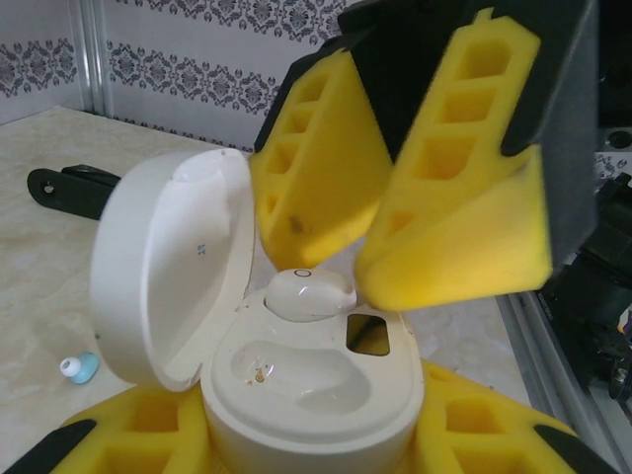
farther from camera: the point at (x=448, y=259) than the point at (x=307, y=138)? Answer yes or no.
Answer: No.
farther from camera: the point at (x=200, y=402) than the point at (x=404, y=36)? Answer yes or no.
Answer: No.
farther from camera: the point at (x=555, y=383) than the point at (x=402, y=209)? Answer yes or no.
Answer: Yes.
please estimate depth for the point at (x=324, y=60)
Measure in cm.
Answer: 12 centimeters.
